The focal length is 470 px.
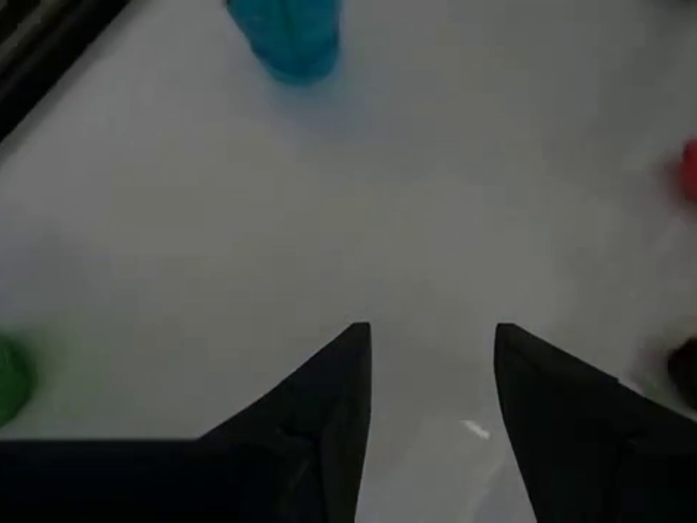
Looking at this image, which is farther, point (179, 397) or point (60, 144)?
point (60, 144)

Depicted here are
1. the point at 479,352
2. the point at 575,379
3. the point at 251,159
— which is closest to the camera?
the point at 575,379

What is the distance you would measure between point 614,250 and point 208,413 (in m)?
0.263

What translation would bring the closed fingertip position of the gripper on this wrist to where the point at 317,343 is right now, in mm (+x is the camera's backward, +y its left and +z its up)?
(-173, 38, -28)

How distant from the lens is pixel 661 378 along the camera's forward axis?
260mm

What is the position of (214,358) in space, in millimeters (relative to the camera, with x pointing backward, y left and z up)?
(-284, 78, -57)

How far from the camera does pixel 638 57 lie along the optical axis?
299mm

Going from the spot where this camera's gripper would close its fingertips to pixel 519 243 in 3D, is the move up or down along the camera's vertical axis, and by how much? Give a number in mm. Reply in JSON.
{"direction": "up", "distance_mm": 31}

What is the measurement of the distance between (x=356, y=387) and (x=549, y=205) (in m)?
0.246

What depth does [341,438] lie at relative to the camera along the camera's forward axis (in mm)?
72

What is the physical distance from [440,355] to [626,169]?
16.9 cm

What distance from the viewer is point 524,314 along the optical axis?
0.274m

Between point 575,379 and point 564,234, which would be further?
point 564,234

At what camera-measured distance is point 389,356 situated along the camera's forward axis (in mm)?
276

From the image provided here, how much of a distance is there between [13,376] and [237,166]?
0.566 feet

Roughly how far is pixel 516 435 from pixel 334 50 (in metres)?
0.273

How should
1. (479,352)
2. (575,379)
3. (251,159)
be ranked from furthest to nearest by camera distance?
(251,159), (479,352), (575,379)

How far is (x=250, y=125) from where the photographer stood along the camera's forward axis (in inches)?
12.26

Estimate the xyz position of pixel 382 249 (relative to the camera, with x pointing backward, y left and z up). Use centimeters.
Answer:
(-28.9, -2.2, 0.8)

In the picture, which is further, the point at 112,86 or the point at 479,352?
the point at 112,86

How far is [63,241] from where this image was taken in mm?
306

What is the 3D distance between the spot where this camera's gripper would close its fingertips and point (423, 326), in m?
0.173

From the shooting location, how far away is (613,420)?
0.060m

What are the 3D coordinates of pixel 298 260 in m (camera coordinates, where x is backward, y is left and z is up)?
(-0.292, 0.030, 0.000)

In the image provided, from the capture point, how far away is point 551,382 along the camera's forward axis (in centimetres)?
7.3

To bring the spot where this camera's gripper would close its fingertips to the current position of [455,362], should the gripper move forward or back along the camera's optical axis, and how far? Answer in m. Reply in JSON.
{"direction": "forward", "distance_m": 0.164}

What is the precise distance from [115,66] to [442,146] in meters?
0.223
